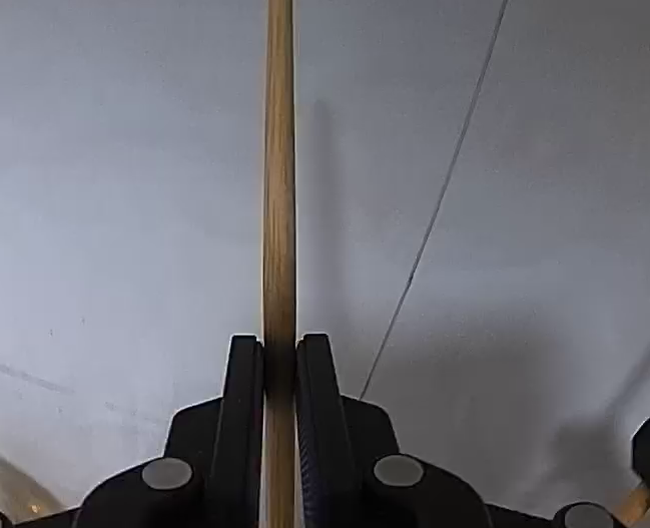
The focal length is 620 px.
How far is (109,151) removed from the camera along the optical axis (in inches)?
6.73

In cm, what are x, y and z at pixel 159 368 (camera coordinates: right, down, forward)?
(-6.2, 4.1, 22.6)

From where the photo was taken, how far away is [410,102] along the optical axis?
152 mm

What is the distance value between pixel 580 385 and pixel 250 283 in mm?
124

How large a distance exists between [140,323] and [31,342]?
5.7cm

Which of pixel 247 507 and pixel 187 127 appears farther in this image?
pixel 187 127

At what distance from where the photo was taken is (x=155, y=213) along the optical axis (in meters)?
0.183

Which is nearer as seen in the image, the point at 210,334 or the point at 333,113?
the point at 333,113

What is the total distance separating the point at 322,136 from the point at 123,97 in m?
0.057

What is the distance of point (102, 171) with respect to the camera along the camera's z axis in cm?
17.5

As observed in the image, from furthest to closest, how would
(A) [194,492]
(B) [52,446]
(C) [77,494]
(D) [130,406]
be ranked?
1. (C) [77,494]
2. (B) [52,446]
3. (D) [130,406]
4. (A) [194,492]

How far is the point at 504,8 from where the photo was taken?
0.134m

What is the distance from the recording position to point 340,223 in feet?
0.581

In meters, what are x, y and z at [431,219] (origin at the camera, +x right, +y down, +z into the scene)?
(0.030, -0.012, 0.172)

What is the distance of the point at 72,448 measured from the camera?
0.276 meters

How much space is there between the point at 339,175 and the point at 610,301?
0.098 m

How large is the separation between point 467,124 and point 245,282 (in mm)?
85

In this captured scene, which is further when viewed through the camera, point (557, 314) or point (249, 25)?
point (557, 314)

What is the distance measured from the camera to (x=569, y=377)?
8.10 inches

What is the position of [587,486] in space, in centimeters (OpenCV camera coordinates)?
(11.9, 10.2, 24.7)

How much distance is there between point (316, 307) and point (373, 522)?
0.126 metres

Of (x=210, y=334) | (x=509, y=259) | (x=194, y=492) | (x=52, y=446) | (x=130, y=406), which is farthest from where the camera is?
(x=52, y=446)

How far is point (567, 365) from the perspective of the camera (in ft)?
0.665
